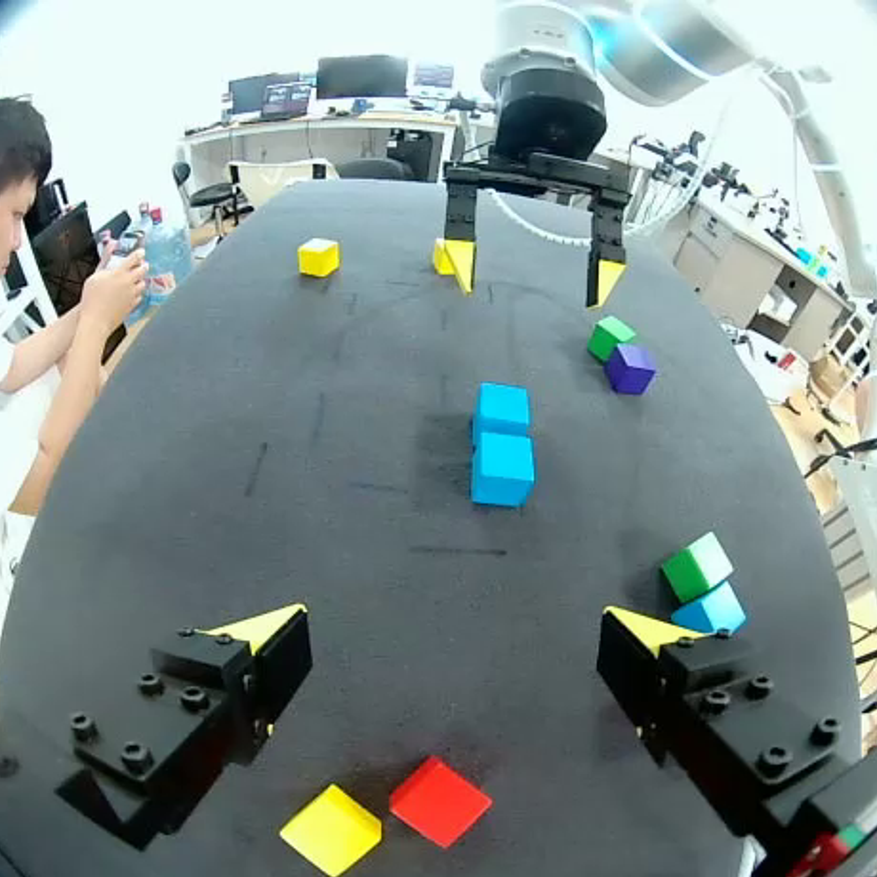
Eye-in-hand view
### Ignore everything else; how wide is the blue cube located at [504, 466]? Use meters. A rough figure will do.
0.03 m.

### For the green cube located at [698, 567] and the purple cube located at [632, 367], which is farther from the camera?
The purple cube.

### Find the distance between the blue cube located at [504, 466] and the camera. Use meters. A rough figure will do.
0.22 m.

